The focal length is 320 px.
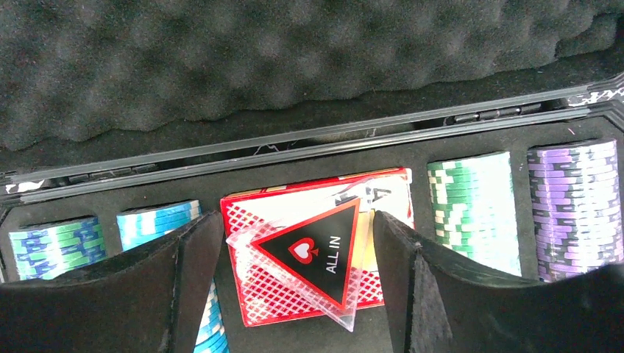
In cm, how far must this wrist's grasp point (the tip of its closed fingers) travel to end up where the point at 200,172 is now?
5.1

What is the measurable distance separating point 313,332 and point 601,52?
0.643ft

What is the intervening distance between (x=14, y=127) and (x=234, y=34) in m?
0.115

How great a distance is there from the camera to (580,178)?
144 millimetres

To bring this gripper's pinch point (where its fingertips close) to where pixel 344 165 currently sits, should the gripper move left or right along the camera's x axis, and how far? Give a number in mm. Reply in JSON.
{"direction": "right", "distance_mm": 23}

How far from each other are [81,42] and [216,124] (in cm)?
6.2

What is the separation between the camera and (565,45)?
15.3 cm

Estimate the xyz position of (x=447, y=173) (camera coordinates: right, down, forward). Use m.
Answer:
(0.062, -0.003, 0.147)

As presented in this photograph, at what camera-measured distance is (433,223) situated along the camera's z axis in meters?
0.159

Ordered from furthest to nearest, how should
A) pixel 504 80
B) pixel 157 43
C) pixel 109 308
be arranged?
pixel 504 80 > pixel 157 43 > pixel 109 308

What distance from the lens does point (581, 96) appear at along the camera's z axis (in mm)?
152

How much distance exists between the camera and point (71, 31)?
0.126 meters

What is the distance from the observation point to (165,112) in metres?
0.151

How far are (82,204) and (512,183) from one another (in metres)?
0.208

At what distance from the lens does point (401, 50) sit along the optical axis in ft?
0.474

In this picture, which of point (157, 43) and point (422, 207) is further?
point (422, 207)

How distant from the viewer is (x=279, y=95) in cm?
15.2

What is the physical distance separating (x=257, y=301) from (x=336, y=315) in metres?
0.039

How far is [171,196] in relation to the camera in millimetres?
156

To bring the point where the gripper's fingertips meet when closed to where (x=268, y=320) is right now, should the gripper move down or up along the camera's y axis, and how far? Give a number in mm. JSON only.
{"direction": "down", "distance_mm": 51}

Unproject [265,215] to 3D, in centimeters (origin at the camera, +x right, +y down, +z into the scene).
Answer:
(-2.2, 1.7, 14.8)

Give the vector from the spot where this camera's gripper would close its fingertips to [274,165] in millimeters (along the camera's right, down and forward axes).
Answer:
(-11, -24, 6)

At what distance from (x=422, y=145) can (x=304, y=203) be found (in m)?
0.065

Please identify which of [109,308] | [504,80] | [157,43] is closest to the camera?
[109,308]

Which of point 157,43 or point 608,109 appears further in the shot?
point 608,109

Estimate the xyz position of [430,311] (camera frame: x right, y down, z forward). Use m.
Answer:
(0.029, 0.033, 0.079)

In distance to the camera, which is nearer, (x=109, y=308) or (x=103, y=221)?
(x=109, y=308)
